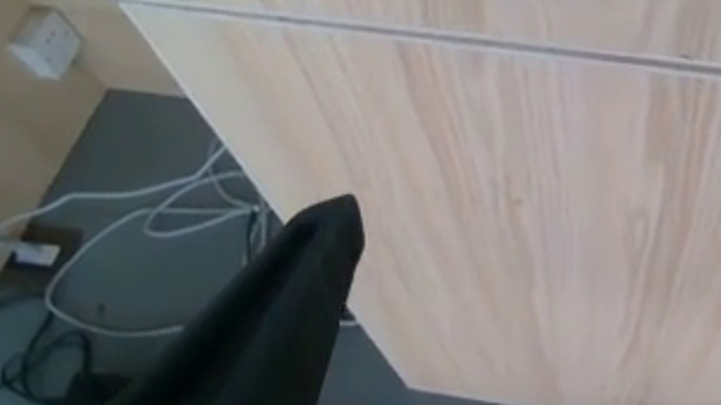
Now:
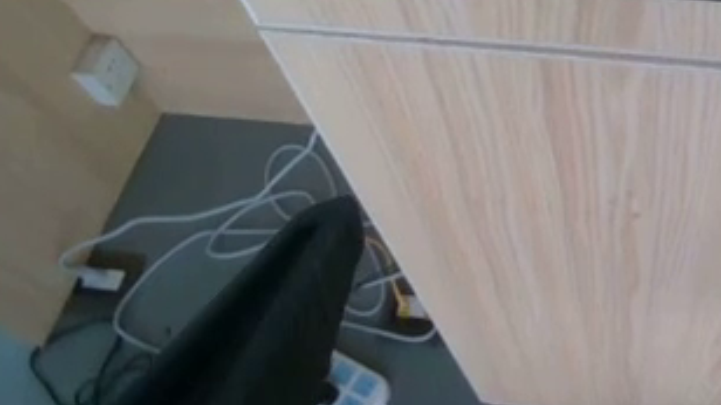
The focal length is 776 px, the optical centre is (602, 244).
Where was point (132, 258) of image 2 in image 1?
[67, 234]
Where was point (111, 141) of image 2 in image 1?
[50, 115]
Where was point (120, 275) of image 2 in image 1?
[55, 250]
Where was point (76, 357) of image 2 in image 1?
[5, 331]
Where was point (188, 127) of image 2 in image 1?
[130, 103]
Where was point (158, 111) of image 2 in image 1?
[103, 86]
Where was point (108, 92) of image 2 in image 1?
[48, 65]
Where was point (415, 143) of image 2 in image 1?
[293, 122]
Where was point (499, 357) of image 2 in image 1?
[416, 342]
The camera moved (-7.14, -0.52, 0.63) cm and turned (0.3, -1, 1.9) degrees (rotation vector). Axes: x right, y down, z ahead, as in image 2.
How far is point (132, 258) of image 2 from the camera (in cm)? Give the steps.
Match in image 1: (67, 234)
Lens distortion: small
Corrected for the turn = (67, 234) rotated by (-0.3, 1, -1.9) degrees = (87, 255)
Parallax in x = 87 - 132 = -45 px
Pixels from centre = 87 - 602 = -515 px
Depth = (focal length * move right - pixels from centre * move ahead) / parallax = (776 * (-7.14) - (-515) * 0.63) / (-45) = (-5540.64 - (-324.45)) / (-45) = -5216.19 / (-45) = 115.9 cm
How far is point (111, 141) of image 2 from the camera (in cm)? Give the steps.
Match in image 1: (50, 115)
Lens distortion: small
Corrected for the turn = (50, 115) rotated by (-0.3, 1, -1.9) degrees = (67, 139)
Parallax in x = 67 - 111 = -44 px
Pixels from centre = 67 - 602 = -535 px
Depth = (focal length * move right - pixels from centre * move ahead) / parallax = (776 * (-7.14) - (-535) * 0.63) / (-44) = (-5540.64 - (-337.05)) / (-44) = -5203.59 / (-44) = 118.3 cm
